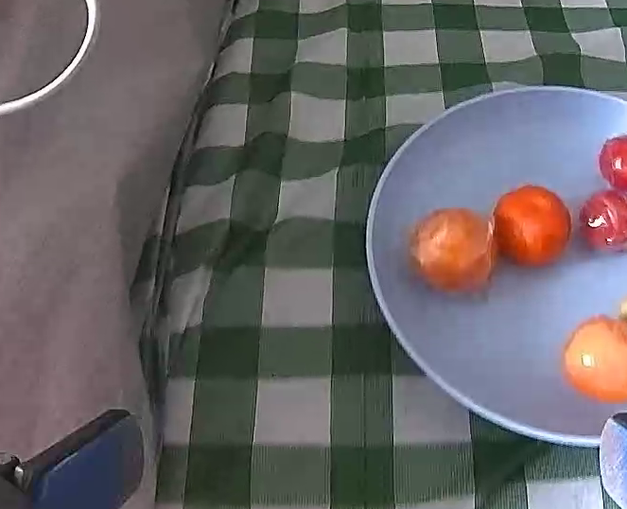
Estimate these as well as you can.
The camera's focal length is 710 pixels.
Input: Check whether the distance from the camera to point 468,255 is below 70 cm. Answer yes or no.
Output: yes
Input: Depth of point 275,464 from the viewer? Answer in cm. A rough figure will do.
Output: 29
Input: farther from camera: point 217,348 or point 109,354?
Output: point 217,348
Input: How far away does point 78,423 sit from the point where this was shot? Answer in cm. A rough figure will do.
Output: 23
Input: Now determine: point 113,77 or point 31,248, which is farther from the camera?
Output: point 113,77
